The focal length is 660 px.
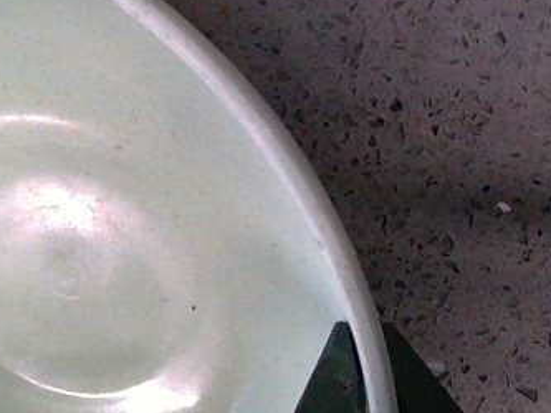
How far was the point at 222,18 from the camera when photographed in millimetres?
144

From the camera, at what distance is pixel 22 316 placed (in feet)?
0.45

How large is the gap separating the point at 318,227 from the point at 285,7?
80 millimetres

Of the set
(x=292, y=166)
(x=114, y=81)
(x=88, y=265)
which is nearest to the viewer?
(x=292, y=166)

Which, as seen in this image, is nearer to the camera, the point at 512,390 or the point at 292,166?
the point at 292,166

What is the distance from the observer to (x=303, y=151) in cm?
14.1

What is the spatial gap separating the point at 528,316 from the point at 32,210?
103mm

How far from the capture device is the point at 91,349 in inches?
5.37

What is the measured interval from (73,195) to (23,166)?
0.037 ft

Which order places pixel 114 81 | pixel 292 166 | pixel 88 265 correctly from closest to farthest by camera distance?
pixel 292 166, pixel 114 81, pixel 88 265

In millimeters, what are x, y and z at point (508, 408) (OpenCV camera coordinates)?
(48, 42, 136)

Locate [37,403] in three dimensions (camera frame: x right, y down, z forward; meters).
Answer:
(-0.050, 0.041, 0.140)

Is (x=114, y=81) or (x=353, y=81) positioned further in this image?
(x=353, y=81)

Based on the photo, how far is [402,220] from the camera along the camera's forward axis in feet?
0.46

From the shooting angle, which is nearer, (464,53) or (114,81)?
(114,81)

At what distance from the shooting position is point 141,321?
5.26 inches

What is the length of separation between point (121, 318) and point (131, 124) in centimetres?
4.0

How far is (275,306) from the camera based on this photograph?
4.66 inches

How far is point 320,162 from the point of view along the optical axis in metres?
0.14

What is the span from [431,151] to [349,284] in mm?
68

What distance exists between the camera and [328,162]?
0.462 feet

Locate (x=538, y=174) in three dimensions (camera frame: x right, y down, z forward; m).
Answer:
(0.055, -0.007, 0.135)

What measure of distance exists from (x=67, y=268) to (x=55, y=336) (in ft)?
0.05
